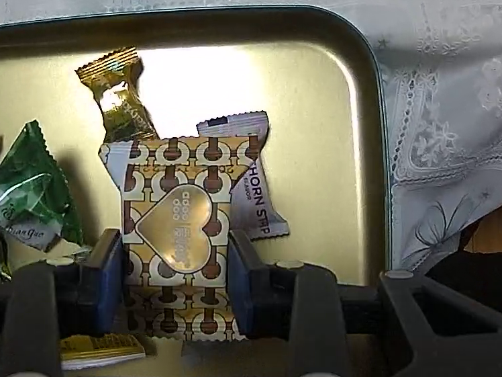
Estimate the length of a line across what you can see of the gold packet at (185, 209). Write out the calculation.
Real span ≈ 5.9 cm
Edges: (183, 138), (189, 339)
Apparent span = √((189 − 183)² + (339 − 138)²) = 201 px
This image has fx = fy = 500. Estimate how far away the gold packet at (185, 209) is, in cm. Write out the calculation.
Depth = focal length × real span / apparent span = 500 × 5.9 / 201 = 14.7 cm
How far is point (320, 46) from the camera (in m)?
0.258
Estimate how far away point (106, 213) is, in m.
0.263
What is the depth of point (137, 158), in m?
0.144
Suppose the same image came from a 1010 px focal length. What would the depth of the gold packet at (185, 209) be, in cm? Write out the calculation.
Depth = focal length × real span / apparent span = 1010 × 5.9 / 201 = 29.6 cm
